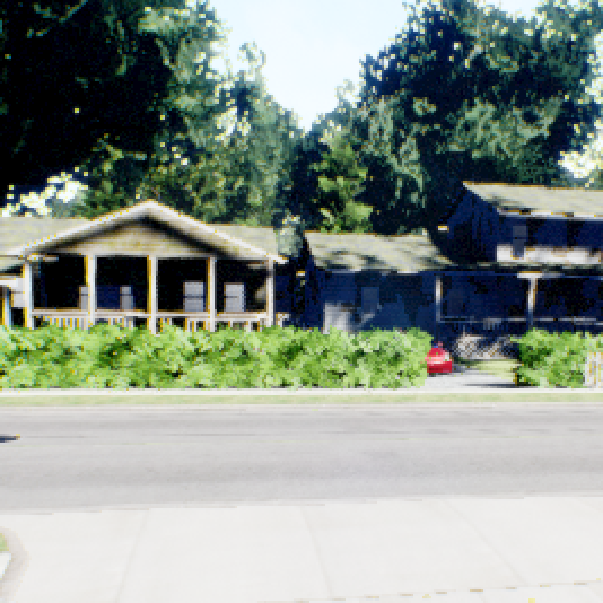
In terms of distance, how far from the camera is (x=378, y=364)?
903 inches

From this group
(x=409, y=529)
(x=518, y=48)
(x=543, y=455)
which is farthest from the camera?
(x=518, y=48)

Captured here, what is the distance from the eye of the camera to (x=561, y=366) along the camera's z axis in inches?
932

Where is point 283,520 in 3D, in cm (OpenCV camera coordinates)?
(-21, 299, 950)

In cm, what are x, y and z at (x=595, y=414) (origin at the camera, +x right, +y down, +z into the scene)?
(808, 314, 1875)

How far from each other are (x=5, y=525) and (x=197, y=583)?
3.39 meters

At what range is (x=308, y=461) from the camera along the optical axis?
13.1 m

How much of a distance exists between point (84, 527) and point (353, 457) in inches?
220

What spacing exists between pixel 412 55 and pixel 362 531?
210 ft

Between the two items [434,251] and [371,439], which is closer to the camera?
[371,439]

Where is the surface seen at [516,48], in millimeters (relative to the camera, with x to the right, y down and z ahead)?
(18553, -21007, 62620)

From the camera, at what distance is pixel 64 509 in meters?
10.2

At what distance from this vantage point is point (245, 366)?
22.6m

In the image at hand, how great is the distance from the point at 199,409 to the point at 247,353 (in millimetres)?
4753

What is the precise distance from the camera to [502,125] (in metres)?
56.9

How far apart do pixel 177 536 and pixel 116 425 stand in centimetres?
833

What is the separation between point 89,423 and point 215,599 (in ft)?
35.4

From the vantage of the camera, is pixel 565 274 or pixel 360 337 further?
pixel 565 274

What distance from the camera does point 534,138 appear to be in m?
59.4

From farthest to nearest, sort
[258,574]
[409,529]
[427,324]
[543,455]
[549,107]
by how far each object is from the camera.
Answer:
[549,107] → [427,324] → [543,455] → [409,529] → [258,574]

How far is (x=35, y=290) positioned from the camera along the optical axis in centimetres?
3683

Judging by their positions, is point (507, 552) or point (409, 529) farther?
point (409, 529)

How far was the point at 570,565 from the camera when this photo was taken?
25.5 feet
